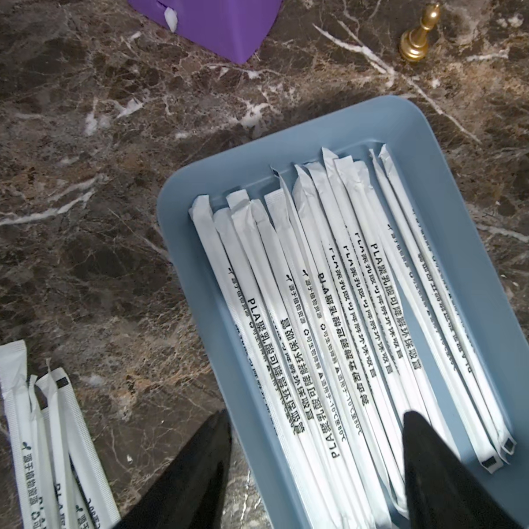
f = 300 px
The storage box seen at 466,237 sits seventeen centimetres from the gripper's fingertips.
